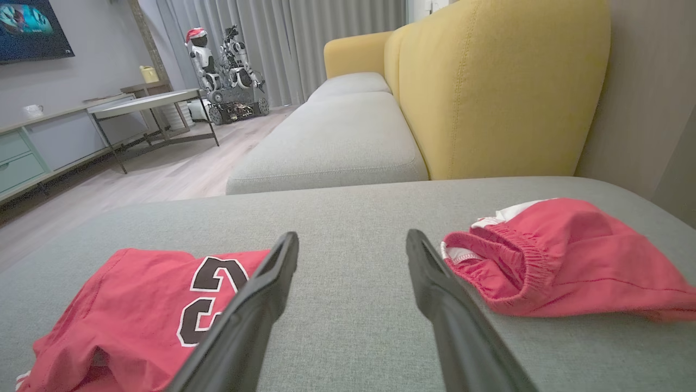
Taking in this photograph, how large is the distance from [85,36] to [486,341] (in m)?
3.63

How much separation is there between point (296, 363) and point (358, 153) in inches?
22.75

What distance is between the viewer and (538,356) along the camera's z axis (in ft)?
0.69

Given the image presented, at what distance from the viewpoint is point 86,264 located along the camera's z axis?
15.38 inches

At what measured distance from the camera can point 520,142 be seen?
1.820ft

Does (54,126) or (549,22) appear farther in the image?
(54,126)

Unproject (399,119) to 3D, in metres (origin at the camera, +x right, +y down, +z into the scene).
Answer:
(0.195, -0.370, 1.010)

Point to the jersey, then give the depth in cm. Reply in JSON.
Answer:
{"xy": [136, 305], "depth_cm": 25.1}

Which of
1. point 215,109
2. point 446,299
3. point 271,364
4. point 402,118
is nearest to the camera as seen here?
point 446,299

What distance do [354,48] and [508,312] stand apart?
2.92 m

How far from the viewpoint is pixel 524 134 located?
1.784 ft

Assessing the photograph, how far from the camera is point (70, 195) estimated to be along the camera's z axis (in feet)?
5.79

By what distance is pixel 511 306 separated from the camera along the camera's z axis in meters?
0.22

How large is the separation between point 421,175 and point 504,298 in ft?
1.68

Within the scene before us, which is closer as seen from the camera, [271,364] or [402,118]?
[271,364]

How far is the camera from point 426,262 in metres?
0.09

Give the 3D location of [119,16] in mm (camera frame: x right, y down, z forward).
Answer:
(-2322, -2037, 2565)

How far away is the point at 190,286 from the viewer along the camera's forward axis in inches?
9.89
